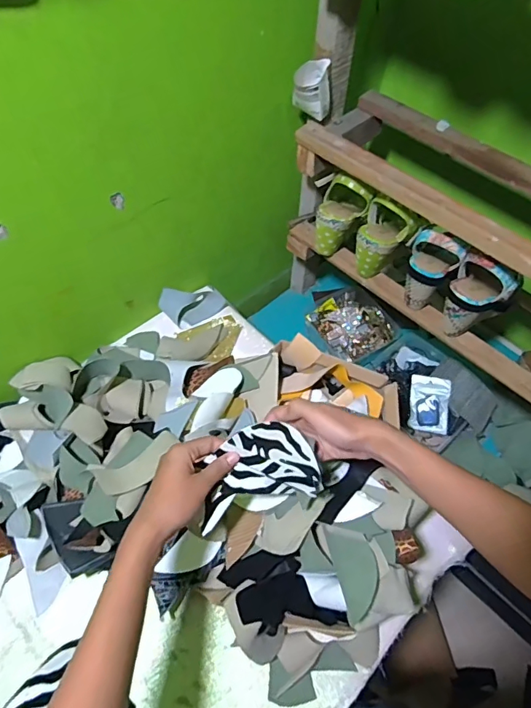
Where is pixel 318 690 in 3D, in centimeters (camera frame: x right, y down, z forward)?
(6.4, 39.4, 58.5)

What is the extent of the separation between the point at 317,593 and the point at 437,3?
0.915m

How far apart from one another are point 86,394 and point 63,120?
1.278ft

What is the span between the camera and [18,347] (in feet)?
2.282

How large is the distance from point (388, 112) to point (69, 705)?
83.9 centimetres

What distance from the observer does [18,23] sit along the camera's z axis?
41.6 centimetres

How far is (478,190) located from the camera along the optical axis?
0.899m

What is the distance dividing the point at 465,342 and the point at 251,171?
0.465m

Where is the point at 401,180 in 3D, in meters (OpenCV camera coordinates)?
(0.194, -0.248, 0.632)

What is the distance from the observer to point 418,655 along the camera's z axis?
4.004ft

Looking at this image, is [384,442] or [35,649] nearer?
[384,442]

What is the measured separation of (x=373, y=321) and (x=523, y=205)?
36.1cm

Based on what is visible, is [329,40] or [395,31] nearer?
[329,40]

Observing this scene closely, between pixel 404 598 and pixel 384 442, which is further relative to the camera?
pixel 404 598

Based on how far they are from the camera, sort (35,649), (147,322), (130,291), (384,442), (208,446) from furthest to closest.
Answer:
1. (147,322)
2. (130,291)
3. (35,649)
4. (208,446)
5. (384,442)

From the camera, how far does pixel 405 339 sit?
3.274 feet

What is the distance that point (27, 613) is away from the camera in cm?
62.7

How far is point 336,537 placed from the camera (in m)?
0.535

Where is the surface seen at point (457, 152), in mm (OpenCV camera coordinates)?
(308, -324, 701)

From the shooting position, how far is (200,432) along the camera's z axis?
0.633 metres

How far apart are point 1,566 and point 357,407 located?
1.661 feet

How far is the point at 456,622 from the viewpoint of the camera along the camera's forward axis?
1293 mm

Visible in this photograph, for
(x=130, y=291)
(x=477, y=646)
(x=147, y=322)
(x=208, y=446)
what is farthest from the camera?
(x=477, y=646)
